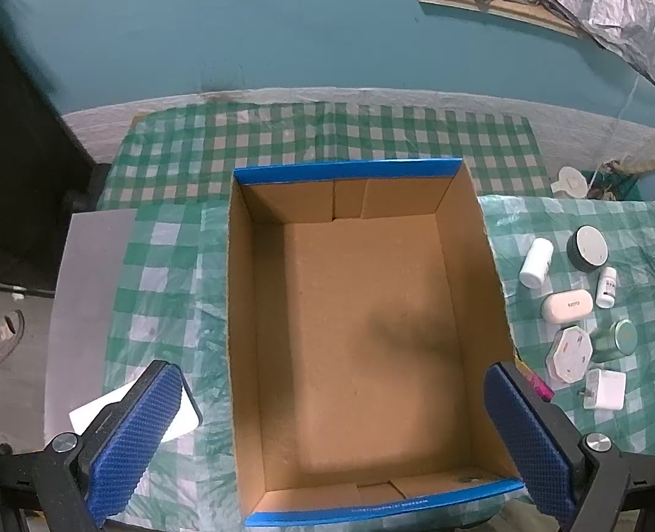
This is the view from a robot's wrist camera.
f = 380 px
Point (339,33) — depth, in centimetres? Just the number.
73.1

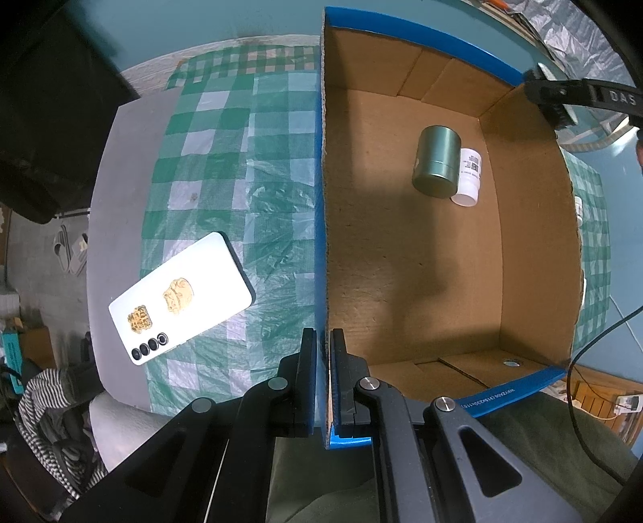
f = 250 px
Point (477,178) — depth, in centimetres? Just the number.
19.9

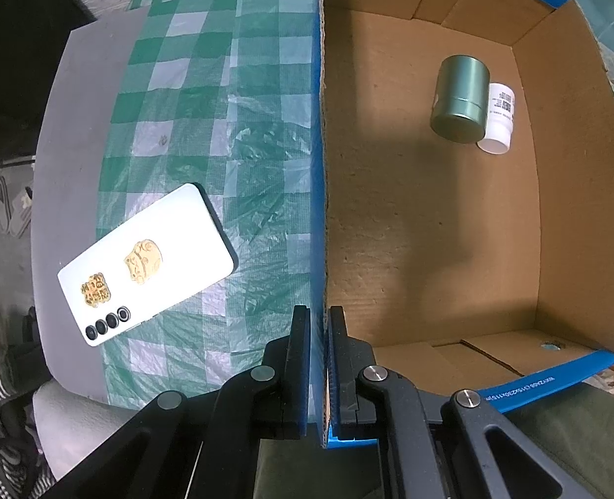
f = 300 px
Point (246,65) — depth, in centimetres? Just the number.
21.1

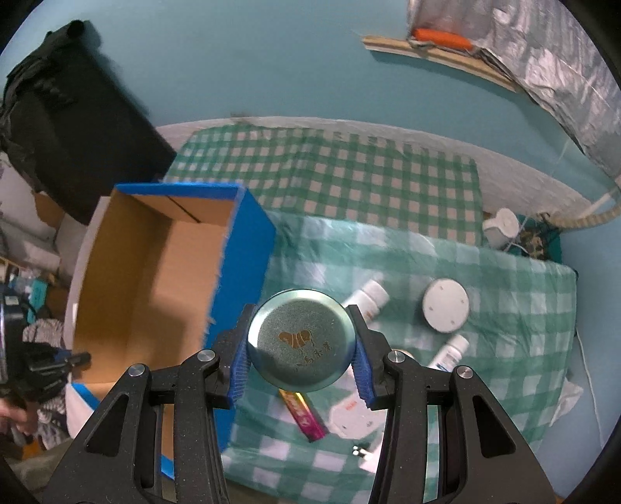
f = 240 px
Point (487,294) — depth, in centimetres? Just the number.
23.0

